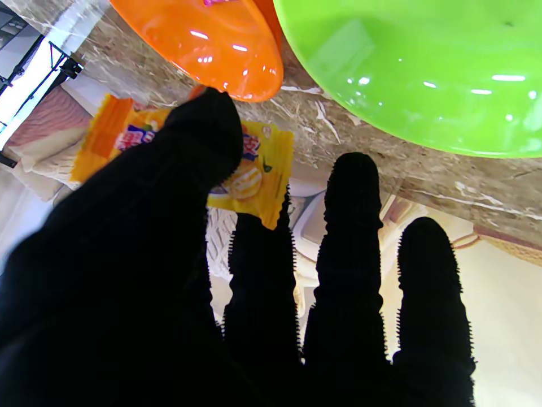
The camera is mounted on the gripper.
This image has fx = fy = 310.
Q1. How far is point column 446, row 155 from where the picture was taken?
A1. About 0.286 m.

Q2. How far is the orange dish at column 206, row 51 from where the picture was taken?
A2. About 0.246 m.

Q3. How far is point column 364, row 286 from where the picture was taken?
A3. About 0.106 m.

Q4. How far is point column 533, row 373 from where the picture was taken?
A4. About 0.312 m.

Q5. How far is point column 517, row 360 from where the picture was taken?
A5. About 0.320 m.

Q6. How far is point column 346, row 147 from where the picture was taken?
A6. About 0.371 m.

